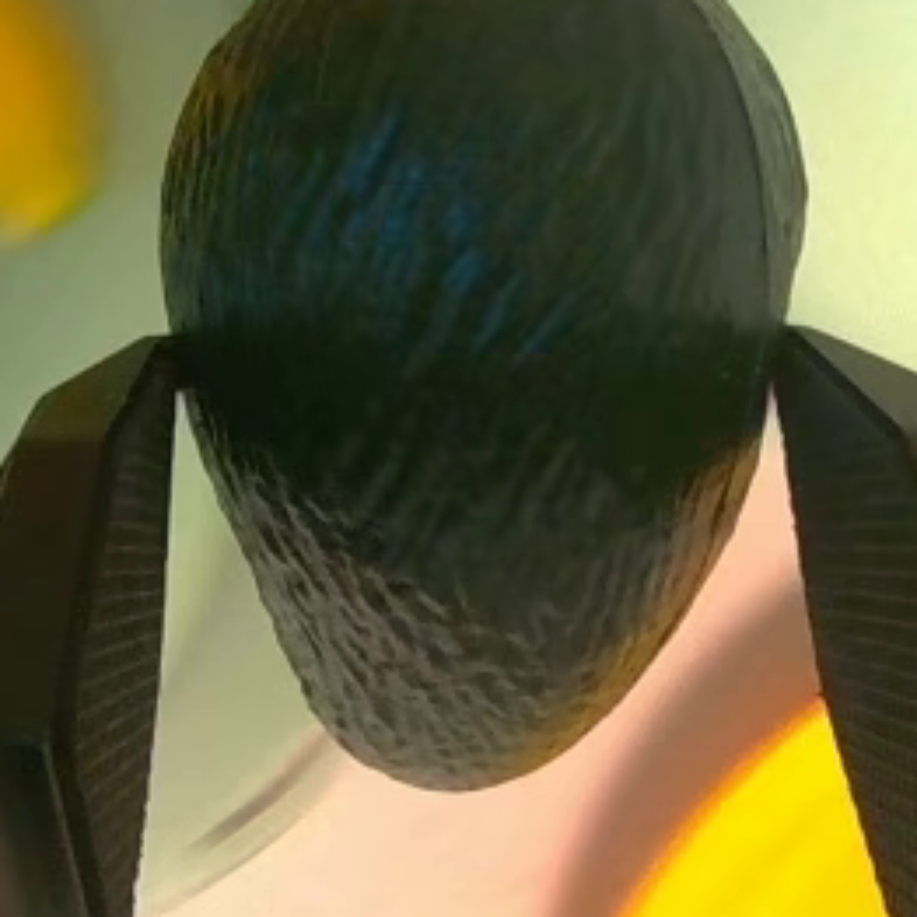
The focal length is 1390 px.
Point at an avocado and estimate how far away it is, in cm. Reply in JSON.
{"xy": [481, 316], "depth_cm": 11.3}
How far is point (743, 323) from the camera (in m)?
0.123
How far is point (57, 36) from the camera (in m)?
0.200
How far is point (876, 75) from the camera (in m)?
0.213
